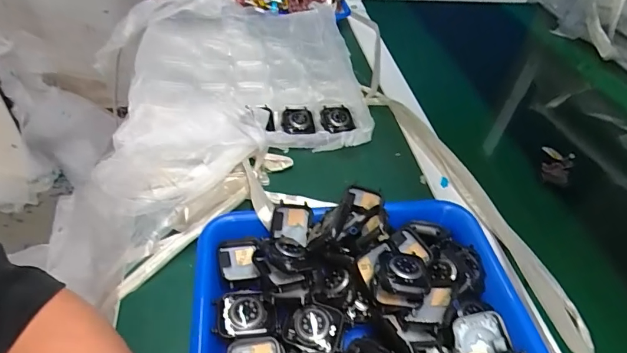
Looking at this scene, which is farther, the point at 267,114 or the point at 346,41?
the point at 346,41

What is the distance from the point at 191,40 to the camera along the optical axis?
0.651 meters

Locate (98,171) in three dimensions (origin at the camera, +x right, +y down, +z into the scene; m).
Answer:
(-0.214, -0.005, 0.427)

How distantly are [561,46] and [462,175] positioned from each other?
1.607ft

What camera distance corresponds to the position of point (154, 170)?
43.1cm

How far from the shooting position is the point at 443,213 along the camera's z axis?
1.306 feet

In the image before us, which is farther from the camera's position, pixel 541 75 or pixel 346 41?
pixel 541 75

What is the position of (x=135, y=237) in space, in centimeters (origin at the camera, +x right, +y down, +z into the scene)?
(-15.6, 5.4, 37.6)

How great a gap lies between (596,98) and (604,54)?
0.077 m

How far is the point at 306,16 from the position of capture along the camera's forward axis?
0.662 meters

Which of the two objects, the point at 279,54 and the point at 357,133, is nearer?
the point at 357,133

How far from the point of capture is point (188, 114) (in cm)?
49.4

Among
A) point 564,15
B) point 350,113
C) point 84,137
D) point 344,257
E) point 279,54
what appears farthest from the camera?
point 84,137

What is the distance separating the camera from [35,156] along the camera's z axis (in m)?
1.353

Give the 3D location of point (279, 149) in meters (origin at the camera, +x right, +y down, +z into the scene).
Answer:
(-0.039, -0.031, 0.487)

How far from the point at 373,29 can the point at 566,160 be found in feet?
1.182

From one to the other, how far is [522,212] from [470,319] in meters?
0.877

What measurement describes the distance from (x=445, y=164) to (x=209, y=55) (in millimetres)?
371

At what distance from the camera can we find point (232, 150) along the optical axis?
0.435 metres

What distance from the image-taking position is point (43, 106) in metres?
1.269

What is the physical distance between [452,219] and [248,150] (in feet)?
0.710

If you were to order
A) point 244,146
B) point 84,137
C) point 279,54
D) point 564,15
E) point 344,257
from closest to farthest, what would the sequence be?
point 344,257 → point 244,146 → point 279,54 → point 564,15 → point 84,137

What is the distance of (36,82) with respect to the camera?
1249mm
